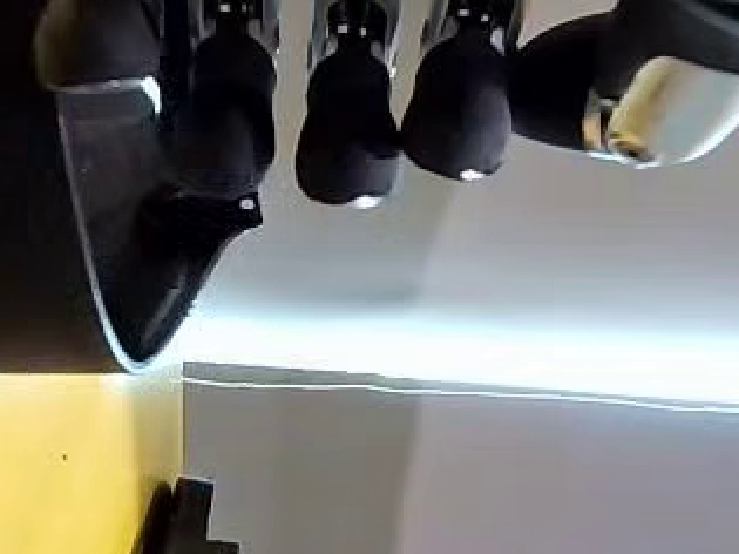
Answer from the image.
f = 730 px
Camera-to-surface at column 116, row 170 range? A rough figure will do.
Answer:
~21cm
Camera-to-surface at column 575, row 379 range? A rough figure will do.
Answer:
~85cm
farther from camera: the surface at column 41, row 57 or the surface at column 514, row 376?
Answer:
the surface at column 514, row 376
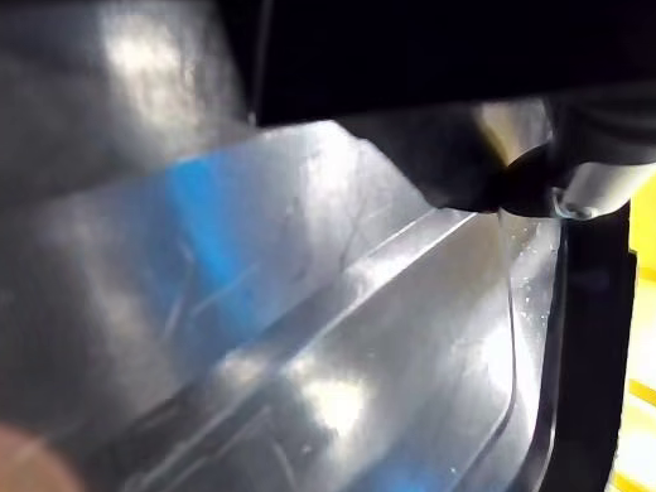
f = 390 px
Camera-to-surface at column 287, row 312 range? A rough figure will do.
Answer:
~8cm
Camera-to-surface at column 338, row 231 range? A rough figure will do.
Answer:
~8cm
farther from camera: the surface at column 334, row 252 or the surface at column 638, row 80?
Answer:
the surface at column 334, row 252
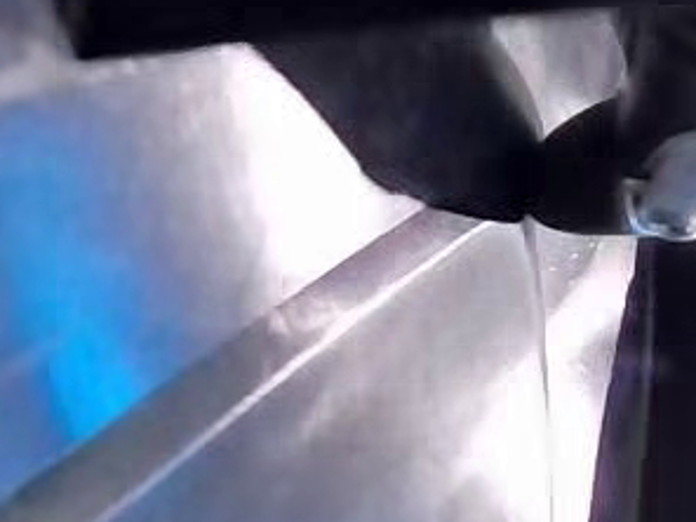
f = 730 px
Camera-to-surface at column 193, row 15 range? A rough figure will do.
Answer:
~6cm
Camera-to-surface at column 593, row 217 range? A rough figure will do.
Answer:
~10cm
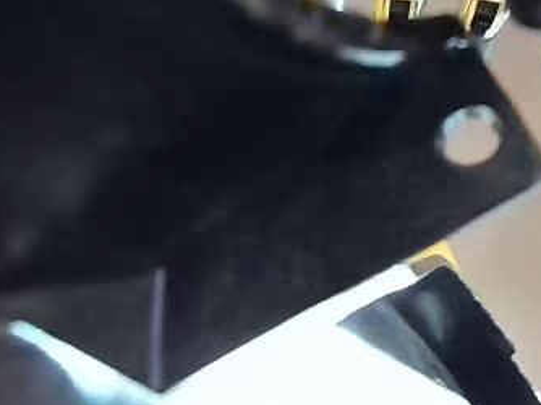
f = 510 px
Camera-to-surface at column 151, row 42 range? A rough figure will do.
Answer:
~8cm
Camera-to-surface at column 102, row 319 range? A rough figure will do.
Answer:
~8cm
